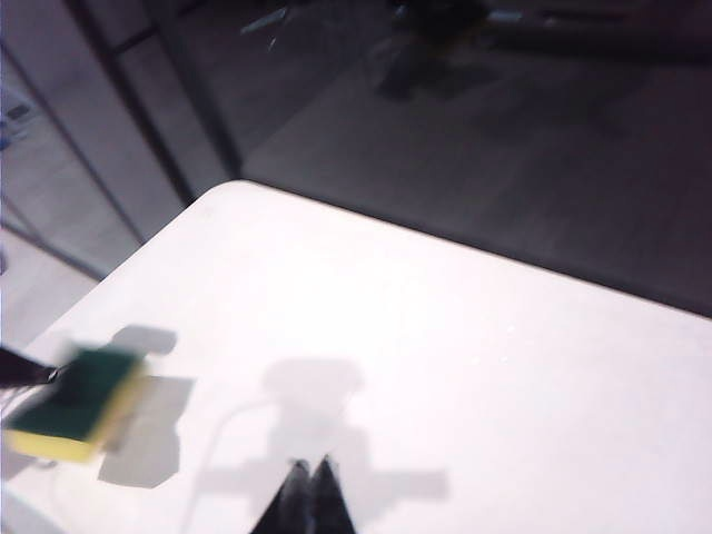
Would the surface at (200, 450) be more than 20 cm from the camera in this shot? Return a boolean. true
i need the depth for the surface at (456, 335) That's 49.3 cm.
i need the depth for the surface at (171, 247) Looks like 67.3 cm.
